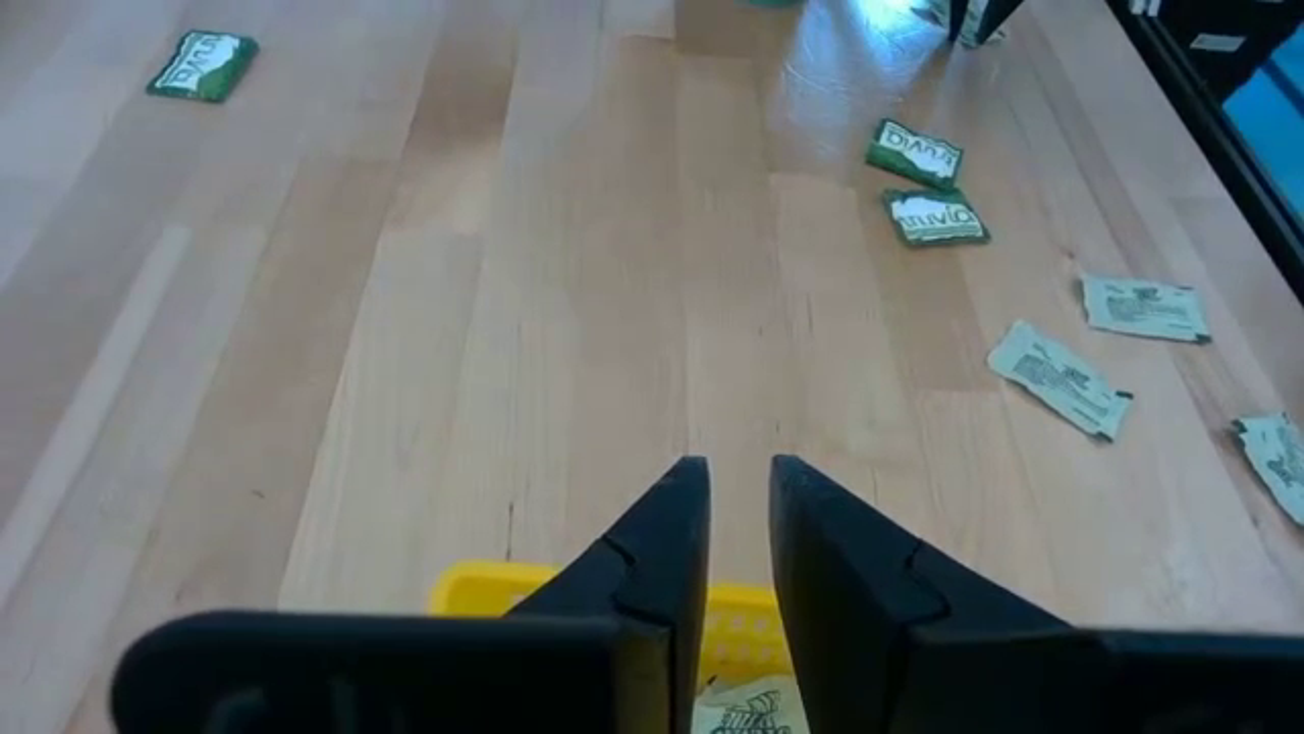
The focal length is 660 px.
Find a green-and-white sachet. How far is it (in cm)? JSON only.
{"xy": [911, 153], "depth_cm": 36.8}
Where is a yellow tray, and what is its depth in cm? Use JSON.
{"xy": [481, 588], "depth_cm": 17.6}
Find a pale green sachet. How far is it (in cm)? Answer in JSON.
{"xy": [1029, 359], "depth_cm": 30.4}
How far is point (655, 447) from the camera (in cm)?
26.1
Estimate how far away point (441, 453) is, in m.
0.250
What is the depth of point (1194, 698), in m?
0.034
